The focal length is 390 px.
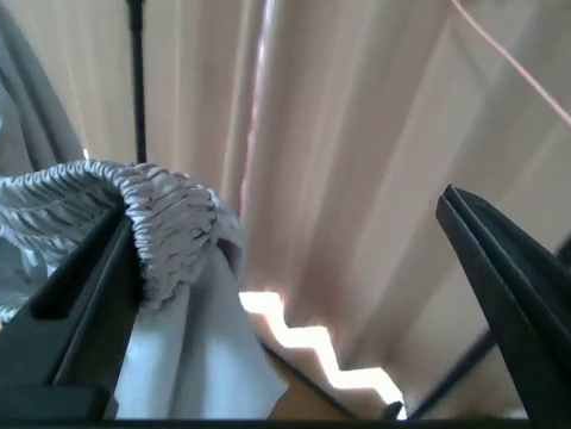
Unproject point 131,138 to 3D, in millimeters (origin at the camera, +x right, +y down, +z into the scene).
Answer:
(-432, -211, 1065)

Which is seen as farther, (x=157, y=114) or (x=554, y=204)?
(x=157, y=114)

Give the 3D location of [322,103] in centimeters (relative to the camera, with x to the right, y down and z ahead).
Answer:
(6.7, -20.2, 70.3)

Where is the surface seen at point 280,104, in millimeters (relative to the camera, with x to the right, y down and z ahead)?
(-11, -210, 738)

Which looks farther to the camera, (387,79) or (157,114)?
(157,114)

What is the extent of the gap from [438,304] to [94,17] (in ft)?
3.213

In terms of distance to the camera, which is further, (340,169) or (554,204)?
(340,169)

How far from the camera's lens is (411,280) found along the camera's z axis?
0.824m

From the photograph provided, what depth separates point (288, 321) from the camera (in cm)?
107.1

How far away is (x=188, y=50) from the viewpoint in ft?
2.532

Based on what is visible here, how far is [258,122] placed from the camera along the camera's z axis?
2.629 ft

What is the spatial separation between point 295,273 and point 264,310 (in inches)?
6.44

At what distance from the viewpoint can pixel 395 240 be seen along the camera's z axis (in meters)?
0.792

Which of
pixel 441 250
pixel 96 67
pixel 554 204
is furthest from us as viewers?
pixel 96 67

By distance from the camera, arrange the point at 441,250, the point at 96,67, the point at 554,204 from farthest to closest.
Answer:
1. the point at 96,67
2. the point at 441,250
3. the point at 554,204

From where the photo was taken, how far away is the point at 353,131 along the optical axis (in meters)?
0.697

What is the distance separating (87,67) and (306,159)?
0.610m

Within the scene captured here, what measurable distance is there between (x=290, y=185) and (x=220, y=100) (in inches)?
9.04

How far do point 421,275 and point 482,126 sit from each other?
0.334 metres

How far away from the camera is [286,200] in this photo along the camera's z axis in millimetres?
870

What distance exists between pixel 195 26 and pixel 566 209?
69.8cm

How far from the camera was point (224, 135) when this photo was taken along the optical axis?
0.847 m

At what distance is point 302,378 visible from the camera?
0.977 metres
